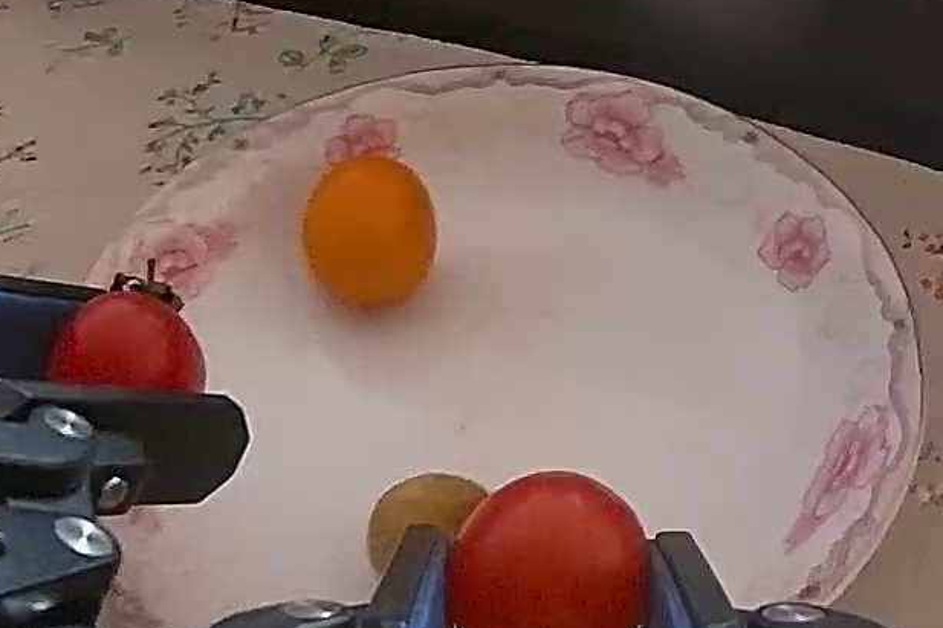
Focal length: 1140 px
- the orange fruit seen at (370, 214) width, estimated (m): 0.031
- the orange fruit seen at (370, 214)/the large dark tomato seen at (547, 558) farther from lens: orange fruit
